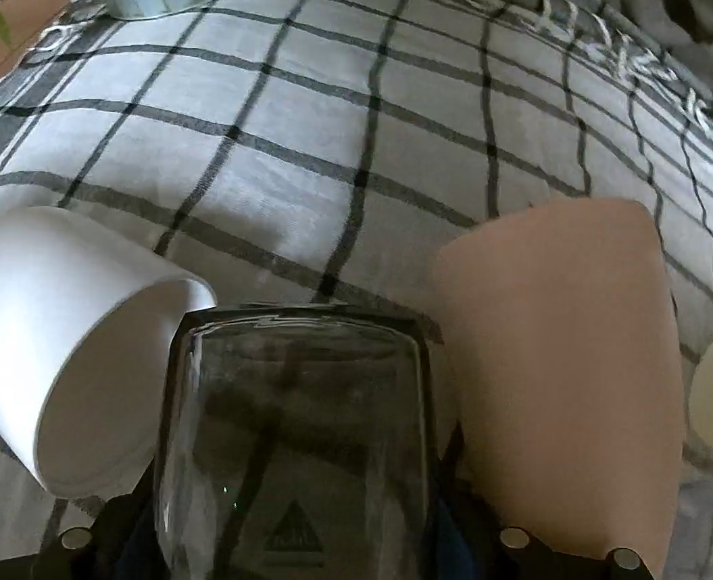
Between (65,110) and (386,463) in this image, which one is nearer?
(386,463)

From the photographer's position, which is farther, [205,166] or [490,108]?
[490,108]

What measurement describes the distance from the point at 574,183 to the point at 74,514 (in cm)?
26.7

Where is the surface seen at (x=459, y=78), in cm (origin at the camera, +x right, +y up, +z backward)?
(6.3, 12.3, -21.5)

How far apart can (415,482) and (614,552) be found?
51 millimetres

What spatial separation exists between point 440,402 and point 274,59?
0.189 m

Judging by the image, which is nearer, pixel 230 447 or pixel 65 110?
pixel 230 447

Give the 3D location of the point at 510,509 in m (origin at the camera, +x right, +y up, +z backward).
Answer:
(0.041, -0.053, -0.089)

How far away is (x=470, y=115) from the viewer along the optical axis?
0.662 ft

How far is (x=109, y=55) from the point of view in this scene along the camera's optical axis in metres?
0.194

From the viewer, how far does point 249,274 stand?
146 mm

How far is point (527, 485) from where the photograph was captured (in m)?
0.087

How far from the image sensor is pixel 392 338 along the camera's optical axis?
9.6 cm

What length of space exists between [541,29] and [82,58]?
1.086 ft

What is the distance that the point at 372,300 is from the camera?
0.490 ft

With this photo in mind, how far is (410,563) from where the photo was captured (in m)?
0.076

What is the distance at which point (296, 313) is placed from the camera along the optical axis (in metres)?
0.093

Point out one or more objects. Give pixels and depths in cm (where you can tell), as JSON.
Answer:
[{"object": "white cup", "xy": [51, 343], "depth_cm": 6.2}, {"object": "checked cloth", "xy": [288, 120], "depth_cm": 18.1}, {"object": "pink cup", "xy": [558, 370], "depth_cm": 8.5}, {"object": "glass cup", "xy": [294, 512]}]
